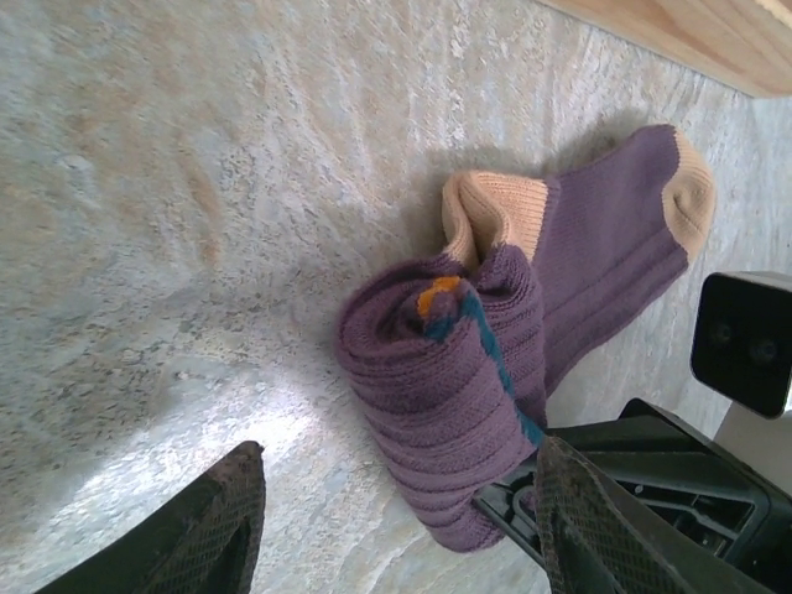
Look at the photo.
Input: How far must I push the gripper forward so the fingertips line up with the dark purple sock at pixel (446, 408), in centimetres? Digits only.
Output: 1.9
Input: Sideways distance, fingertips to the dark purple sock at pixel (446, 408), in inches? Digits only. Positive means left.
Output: -0.4
